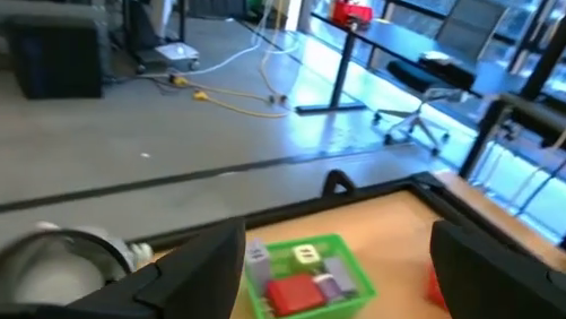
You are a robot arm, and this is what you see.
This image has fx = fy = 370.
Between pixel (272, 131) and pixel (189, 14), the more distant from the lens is pixel (189, 14).
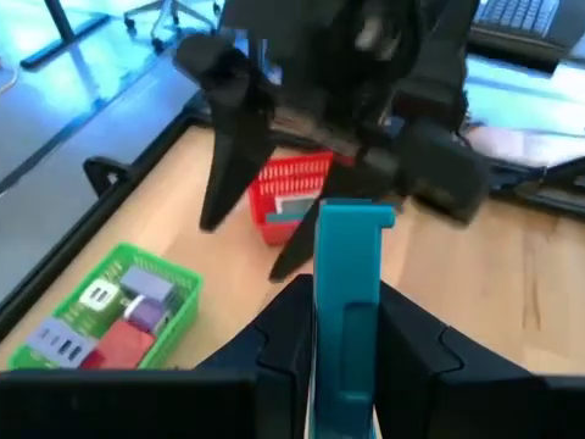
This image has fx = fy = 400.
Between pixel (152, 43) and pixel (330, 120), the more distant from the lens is pixel (152, 43).
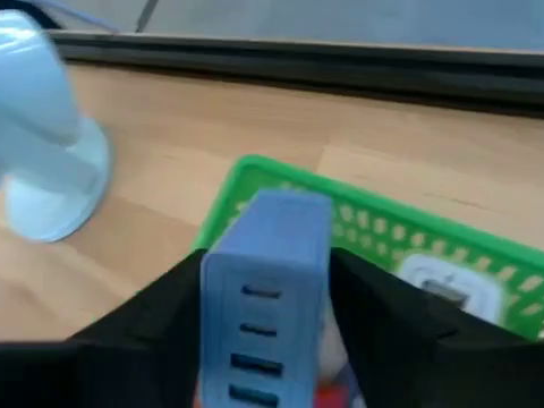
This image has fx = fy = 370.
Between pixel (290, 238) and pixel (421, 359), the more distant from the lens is pixel (290, 238).
